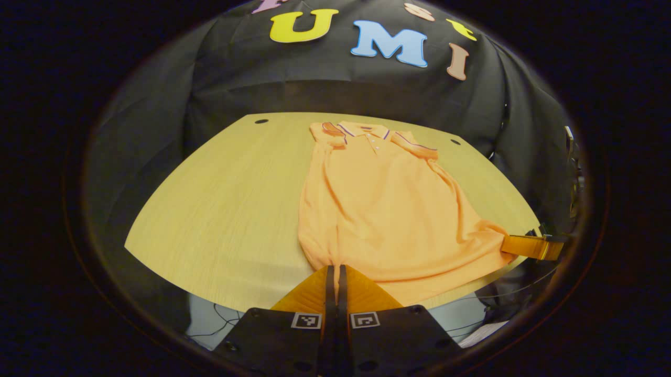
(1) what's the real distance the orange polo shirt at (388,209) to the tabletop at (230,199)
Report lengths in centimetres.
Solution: about 26.1 cm
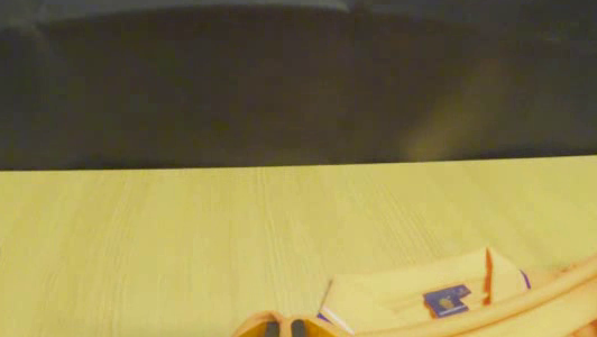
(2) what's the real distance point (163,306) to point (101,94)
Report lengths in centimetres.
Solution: about 24.4 cm
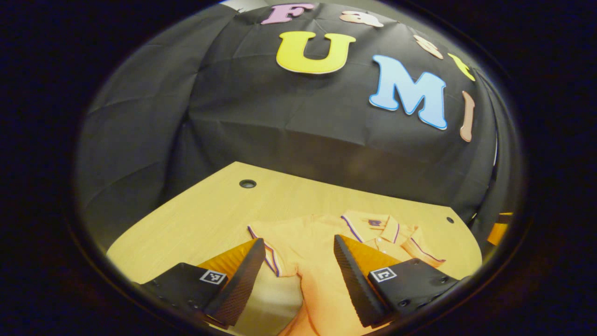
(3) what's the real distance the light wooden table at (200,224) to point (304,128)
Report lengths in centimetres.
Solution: about 50.1 cm
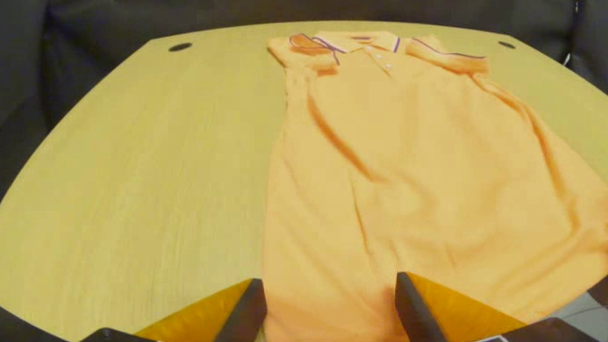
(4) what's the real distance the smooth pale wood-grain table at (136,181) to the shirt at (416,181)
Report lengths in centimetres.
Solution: about 25.4 cm
